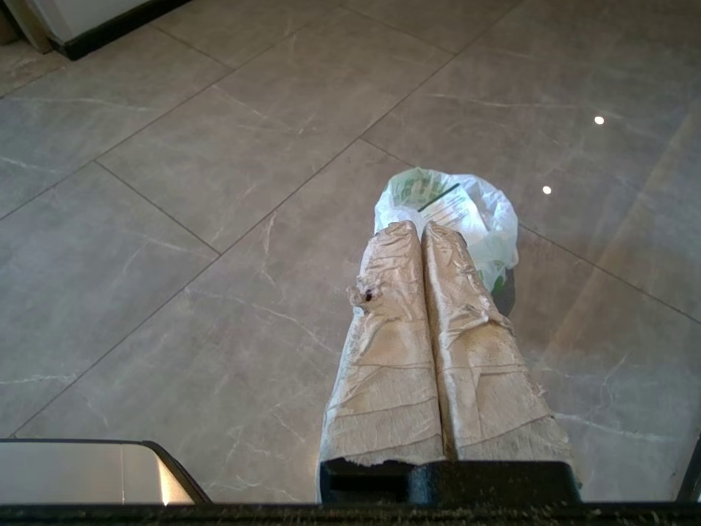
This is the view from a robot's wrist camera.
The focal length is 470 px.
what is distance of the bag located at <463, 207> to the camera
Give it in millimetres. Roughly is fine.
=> 741
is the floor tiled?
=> Yes, large grey tiles.
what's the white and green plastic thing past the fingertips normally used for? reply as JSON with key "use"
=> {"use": "carrying or holding items, or lining a bin"}
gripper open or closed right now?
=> Closed, or very nearly.
